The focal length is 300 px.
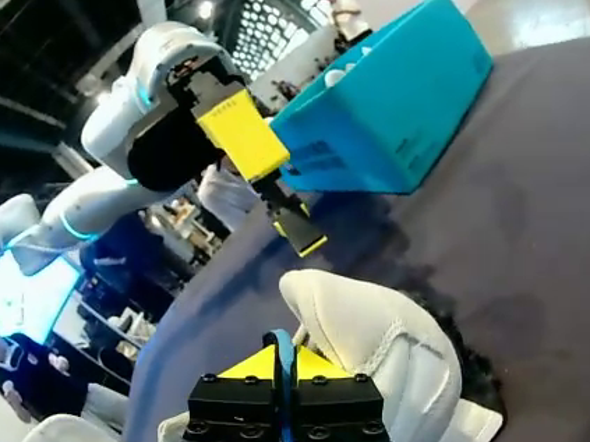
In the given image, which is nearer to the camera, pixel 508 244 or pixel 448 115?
pixel 508 244

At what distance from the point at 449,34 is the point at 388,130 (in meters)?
0.202

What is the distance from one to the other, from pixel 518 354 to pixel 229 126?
0.607ft

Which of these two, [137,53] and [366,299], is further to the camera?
[137,53]

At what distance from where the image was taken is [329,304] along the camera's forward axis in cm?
10.0

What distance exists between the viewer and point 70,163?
16.056ft

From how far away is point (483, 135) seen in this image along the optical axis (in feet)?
0.841

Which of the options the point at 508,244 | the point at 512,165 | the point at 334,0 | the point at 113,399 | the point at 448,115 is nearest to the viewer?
the point at 508,244

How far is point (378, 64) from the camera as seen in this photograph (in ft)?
0.843

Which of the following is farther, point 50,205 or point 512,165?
point 50,205

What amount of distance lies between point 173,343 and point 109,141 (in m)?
0.445

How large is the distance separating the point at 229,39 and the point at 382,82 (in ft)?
25.496

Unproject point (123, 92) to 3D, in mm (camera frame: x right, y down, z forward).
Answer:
(-204, -159, 287)

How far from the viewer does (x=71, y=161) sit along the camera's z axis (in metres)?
4.899

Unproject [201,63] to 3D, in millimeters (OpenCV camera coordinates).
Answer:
(-54, -94, 150)

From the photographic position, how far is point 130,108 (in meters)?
0.281

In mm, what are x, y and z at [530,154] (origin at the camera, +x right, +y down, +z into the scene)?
(202, -61, 188)

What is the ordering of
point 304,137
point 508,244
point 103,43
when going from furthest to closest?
point 103,43
point 304,137
point 508,244

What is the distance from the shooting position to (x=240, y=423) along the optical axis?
0.221 feet

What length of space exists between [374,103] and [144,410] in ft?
2.019

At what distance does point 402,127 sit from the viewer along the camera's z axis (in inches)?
10.78

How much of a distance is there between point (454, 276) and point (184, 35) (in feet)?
1.095

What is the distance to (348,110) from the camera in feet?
0.842
